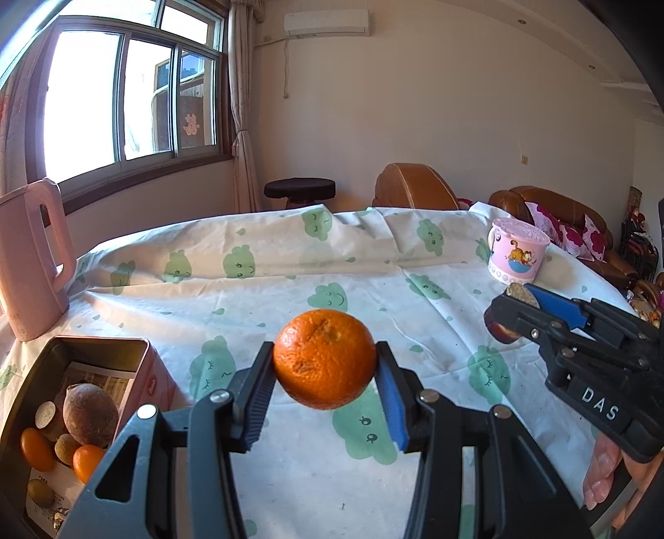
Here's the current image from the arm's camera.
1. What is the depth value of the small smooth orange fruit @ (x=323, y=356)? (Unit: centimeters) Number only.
9.4
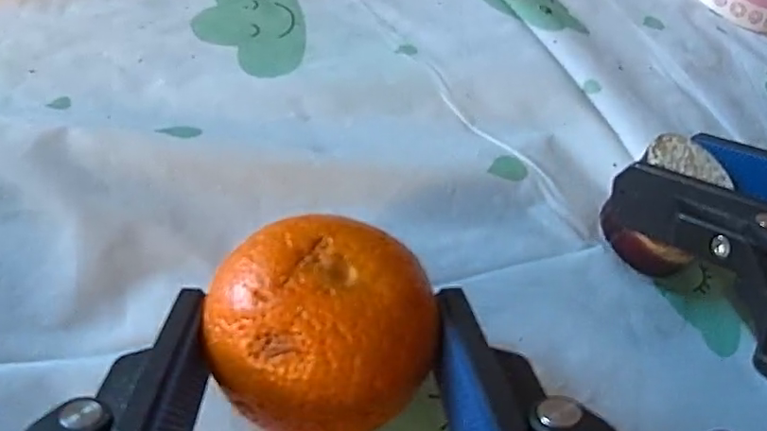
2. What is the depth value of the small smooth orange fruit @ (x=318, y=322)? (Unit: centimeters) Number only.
9.4
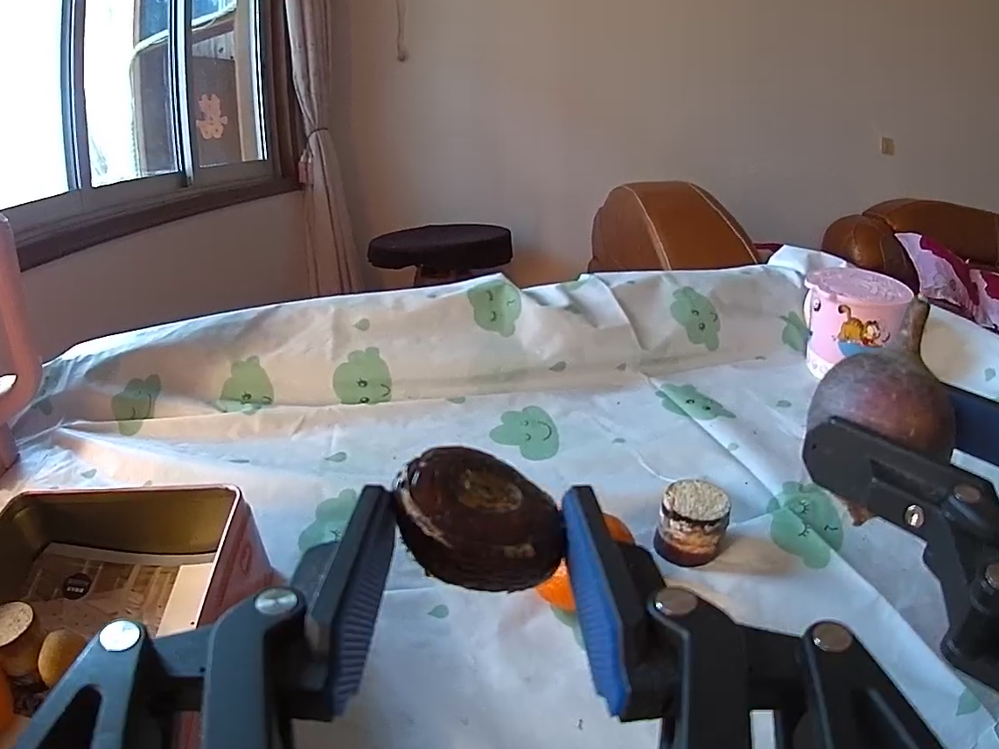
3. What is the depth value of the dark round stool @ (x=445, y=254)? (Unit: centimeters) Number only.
201.4
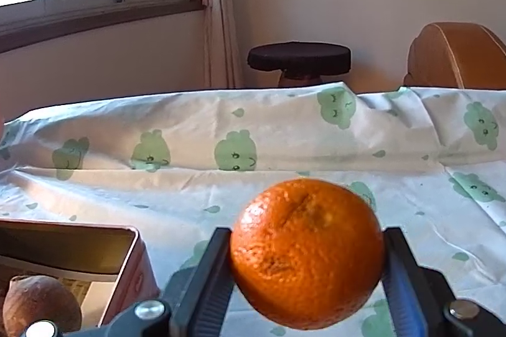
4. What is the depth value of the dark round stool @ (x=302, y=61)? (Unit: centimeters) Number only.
199.8
